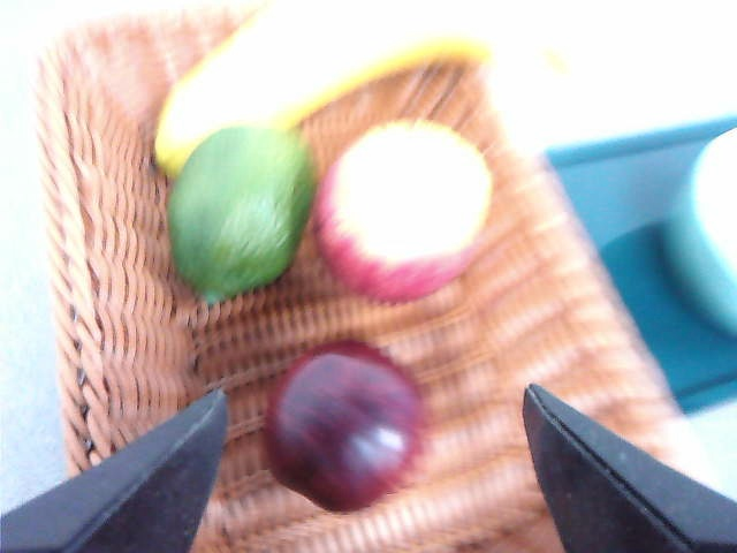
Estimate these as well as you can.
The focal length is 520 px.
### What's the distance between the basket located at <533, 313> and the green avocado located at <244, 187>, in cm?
about 13.1 centimetres

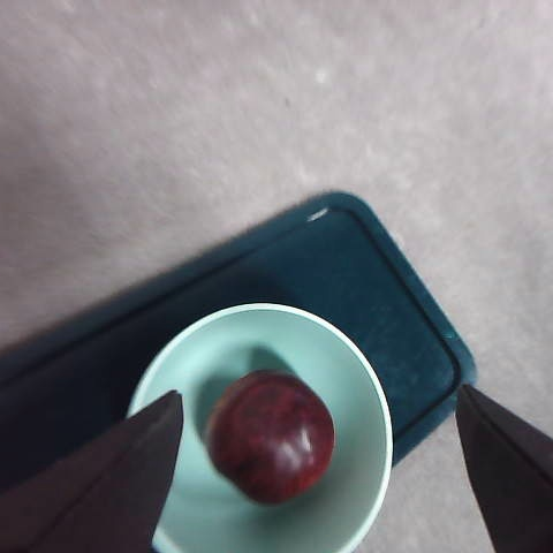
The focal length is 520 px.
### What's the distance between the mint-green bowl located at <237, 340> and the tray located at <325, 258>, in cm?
about 8.7 centimetres

